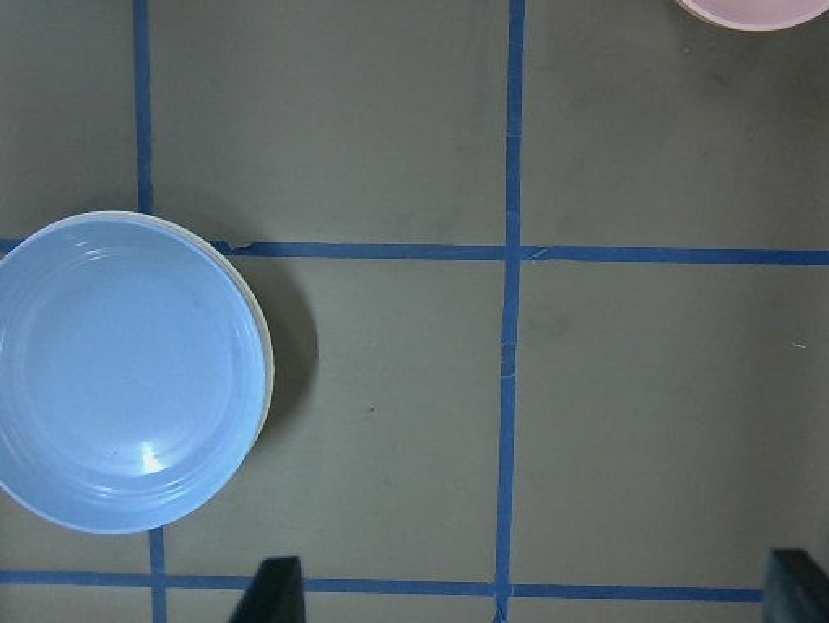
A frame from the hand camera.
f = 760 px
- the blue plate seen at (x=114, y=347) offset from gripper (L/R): Left: 0.258 meters.
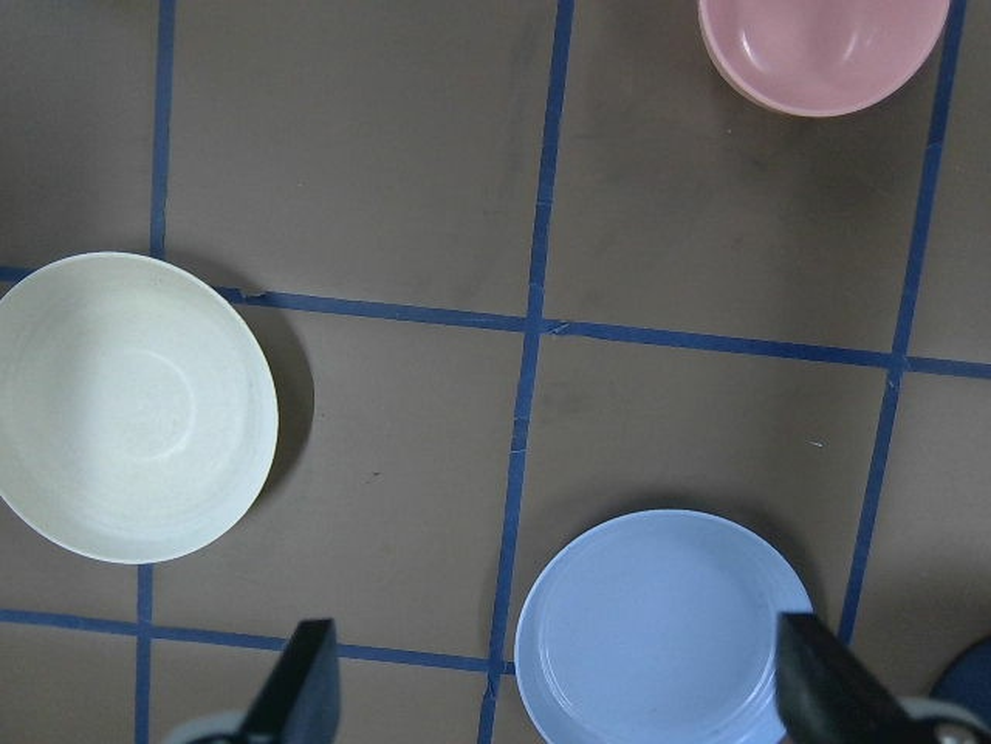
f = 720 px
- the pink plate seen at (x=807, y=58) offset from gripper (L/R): Right: 0.173 meters.
